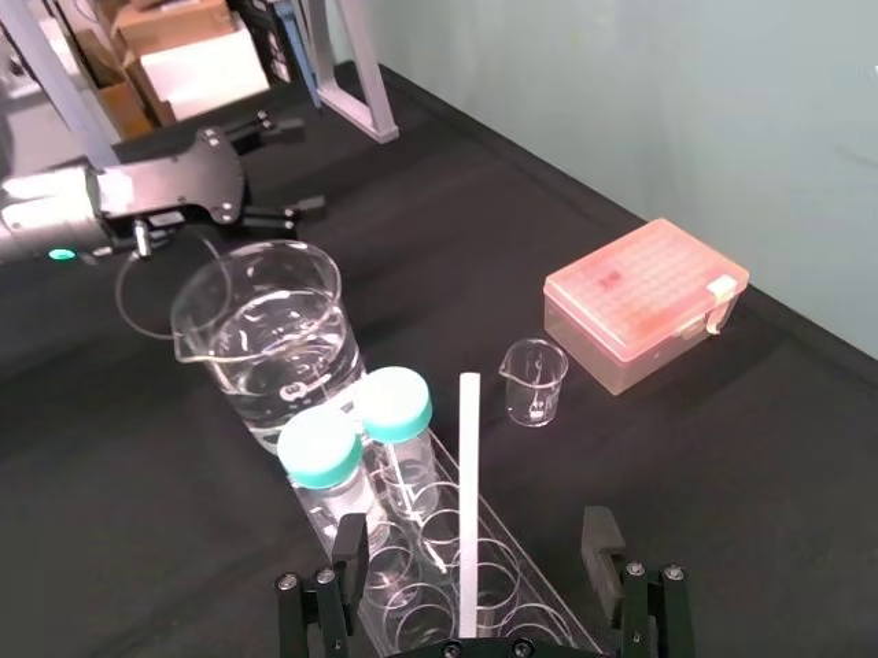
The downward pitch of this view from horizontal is 48°.
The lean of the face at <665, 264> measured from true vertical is 89°.
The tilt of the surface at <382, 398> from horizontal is 1°.
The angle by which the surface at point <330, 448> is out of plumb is 88°.
